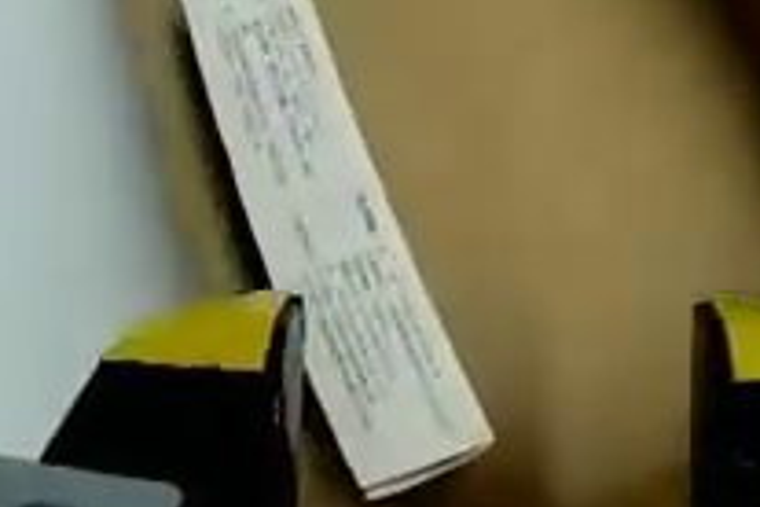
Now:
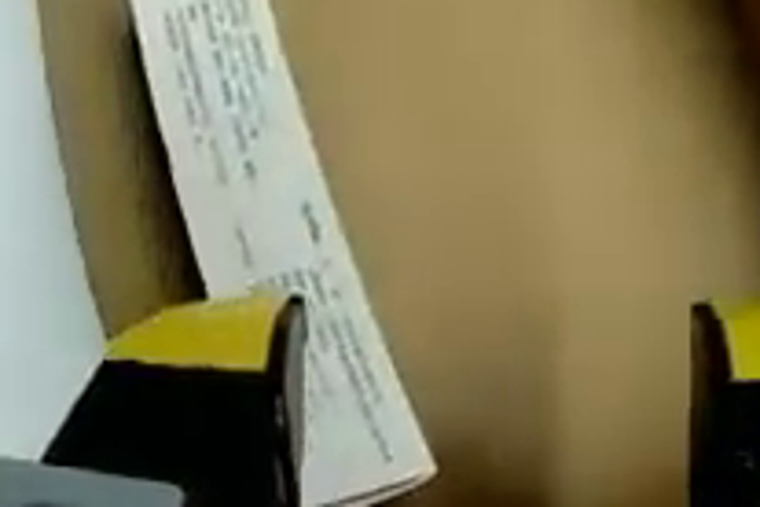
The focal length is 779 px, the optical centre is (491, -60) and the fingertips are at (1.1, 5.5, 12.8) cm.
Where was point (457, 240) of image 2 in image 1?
[498, 226]
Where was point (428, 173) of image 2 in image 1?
[464, 171]
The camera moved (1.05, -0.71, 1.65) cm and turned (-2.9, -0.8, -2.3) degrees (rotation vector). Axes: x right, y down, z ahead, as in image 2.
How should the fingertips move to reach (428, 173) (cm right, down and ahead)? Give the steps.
In image 1: (464, 171)
Lens distortion: small
With the camera's turn undone = (464, 171) rotated by (2.9, 0.8, 2.3) degrees = (467, 128)
Parallax in y = 128 - 173 = -45 px
Pixels from centre = 128 - (-60) = 188 px
Depth = (focal length · move down - pixels from centre · move ahead) / parallax = (779 · (-0.71) - 188 · 1.65) / (-45) = (-553.09 - 310.2) / (-45) = -863.29 / (-45) = 19.2 cm
Right of the camera ≈ -1.6 cm
Down from the camera ≈ 5.9 cm
Offset = (right, down, depth) - fingertips = (-1.6, 5.9, 19.2) - (1.1, 5.5, 12.8) = (-2.7, 0.4, 6.4) cm
If I closed now, would that point be between the fingertips? no
